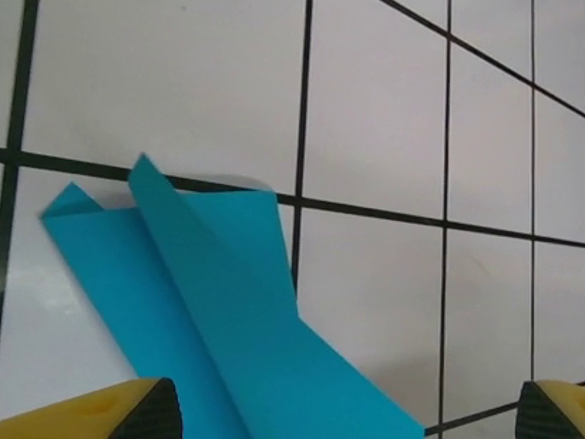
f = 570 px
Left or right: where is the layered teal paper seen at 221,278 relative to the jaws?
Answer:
Left, I think.
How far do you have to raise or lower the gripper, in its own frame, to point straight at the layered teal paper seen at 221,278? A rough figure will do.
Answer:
You'd move 3 cm down.
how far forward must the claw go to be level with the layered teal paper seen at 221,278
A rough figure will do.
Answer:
8 cm along the approach axis.
